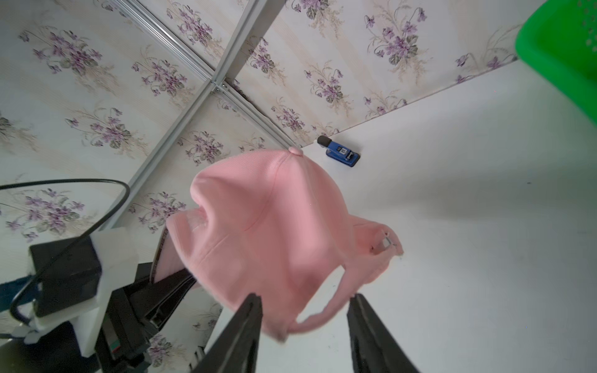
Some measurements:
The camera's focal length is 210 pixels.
[request] Identify whether the pink baseball cap is left or right of the gripper in the image.
[reply] left
[request] Quick check: fingertips to the pink baseball cap, along the approach axis, how far in millimeters?
[reply] 48
